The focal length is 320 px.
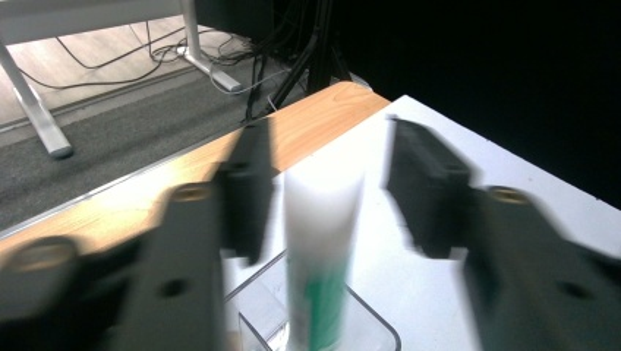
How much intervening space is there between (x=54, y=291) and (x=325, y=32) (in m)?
1.325

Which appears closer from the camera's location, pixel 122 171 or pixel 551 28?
pixel 551 28

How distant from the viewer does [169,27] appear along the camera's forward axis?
6.101 ft

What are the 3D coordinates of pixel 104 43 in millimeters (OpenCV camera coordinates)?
(-1096, -707, 1678)

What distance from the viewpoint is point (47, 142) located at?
1102 millimetres

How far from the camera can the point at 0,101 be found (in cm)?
125.0

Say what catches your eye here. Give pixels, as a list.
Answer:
- clear plastic container (366, 322)

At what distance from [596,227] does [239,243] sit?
38.7 centimetres

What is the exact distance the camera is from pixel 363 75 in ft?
4.063

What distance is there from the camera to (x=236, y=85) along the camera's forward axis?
1504mm

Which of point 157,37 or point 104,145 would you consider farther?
point 157,37

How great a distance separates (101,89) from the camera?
1.397 meters

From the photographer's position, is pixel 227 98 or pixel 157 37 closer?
pixel 227 98

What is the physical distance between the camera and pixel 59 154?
3.604 feet

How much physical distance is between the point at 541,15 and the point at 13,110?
5.802 ft

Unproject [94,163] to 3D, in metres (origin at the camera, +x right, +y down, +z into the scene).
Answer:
(-0.767, -0.045, 1.120)

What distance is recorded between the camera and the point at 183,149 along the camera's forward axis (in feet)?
4.019

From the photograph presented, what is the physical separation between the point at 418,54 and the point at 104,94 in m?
1.298
